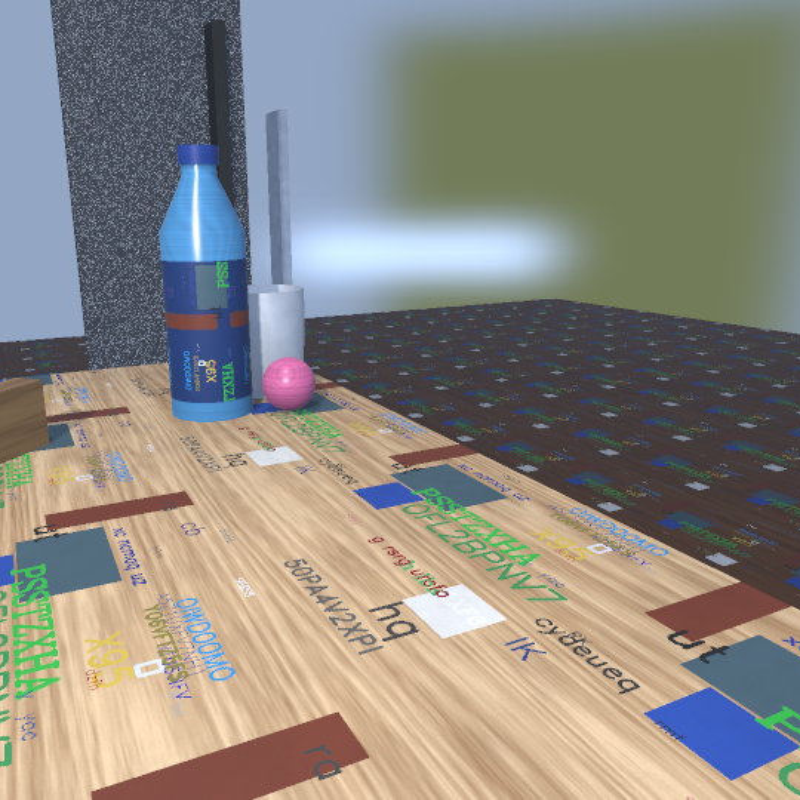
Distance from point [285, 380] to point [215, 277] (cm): 9.3 centimeters
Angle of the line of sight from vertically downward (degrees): 75 degrees
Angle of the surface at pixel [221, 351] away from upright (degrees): 0 degrees
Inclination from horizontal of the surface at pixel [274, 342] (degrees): 88 degrees
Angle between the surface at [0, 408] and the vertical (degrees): 0 degrees
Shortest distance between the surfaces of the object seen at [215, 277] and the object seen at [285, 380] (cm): 0.8 centimeters
